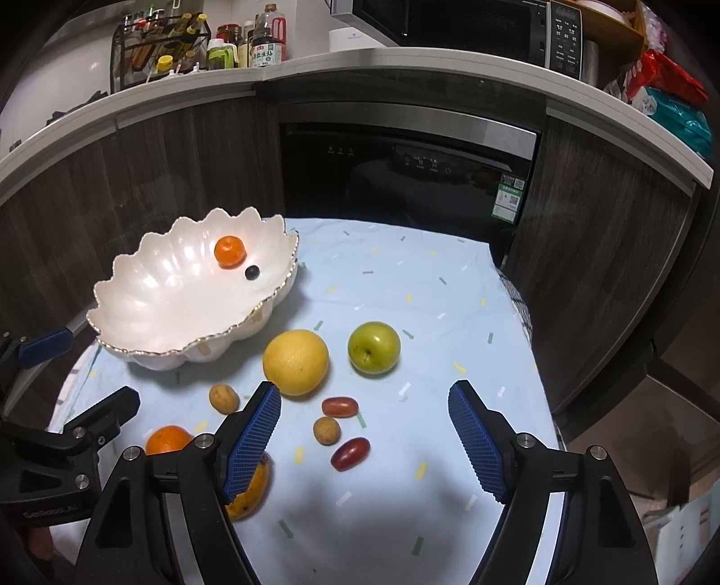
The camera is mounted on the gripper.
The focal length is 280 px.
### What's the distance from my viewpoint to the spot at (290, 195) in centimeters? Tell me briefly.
69.2 centimeters, roughly.

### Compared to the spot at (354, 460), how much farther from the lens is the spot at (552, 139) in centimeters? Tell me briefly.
That's about 11.6 centimeters.

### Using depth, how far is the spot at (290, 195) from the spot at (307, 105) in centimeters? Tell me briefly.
Estimated: 25.8 centimeters.

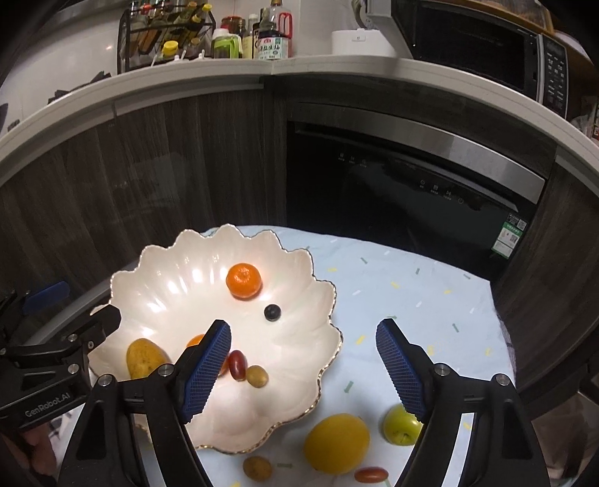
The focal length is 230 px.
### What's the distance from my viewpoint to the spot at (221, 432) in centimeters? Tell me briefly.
14.9 centimeters, roughly.

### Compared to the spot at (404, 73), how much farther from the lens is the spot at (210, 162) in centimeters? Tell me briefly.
That's about 20.0 centimeters.

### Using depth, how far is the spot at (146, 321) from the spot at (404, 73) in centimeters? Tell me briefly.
Estimated: 53.8 centimeters.

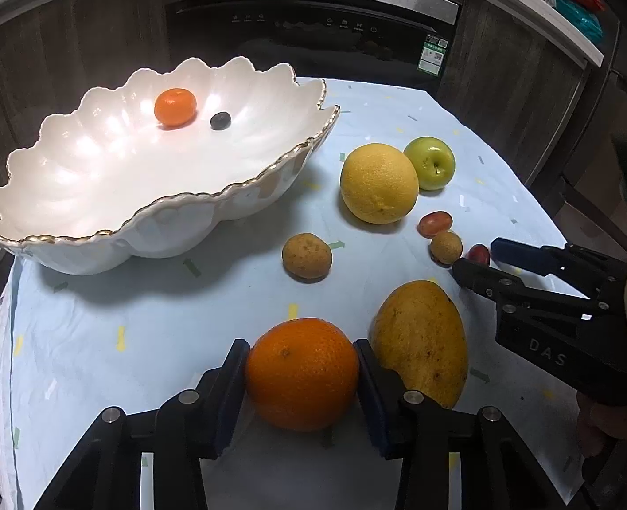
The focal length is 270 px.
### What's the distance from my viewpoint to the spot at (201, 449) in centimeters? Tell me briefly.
5.5 centimeters, roughly.

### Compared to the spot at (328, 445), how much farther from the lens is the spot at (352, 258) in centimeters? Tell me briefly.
That's about 6.9 centimeters.

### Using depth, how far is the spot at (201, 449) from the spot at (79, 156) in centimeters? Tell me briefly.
Estimated: 27.8 centimeters.

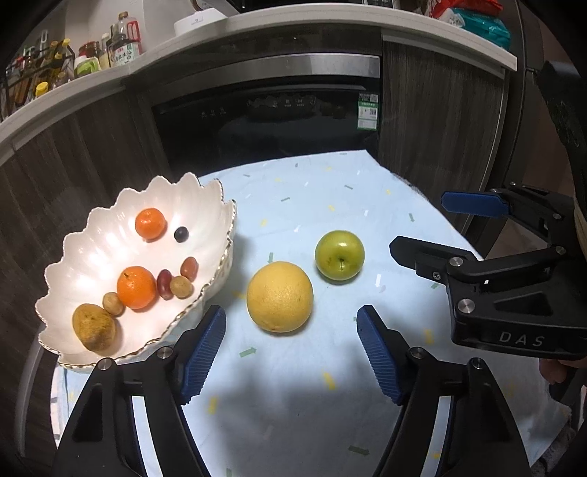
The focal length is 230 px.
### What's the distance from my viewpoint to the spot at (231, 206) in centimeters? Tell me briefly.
21.1 centimeters, roughly.

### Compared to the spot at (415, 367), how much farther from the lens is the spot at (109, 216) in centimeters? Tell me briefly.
That's about 19.5 centimeters.

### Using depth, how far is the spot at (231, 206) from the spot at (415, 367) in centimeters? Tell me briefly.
Estimated: 19.8 centimeters.

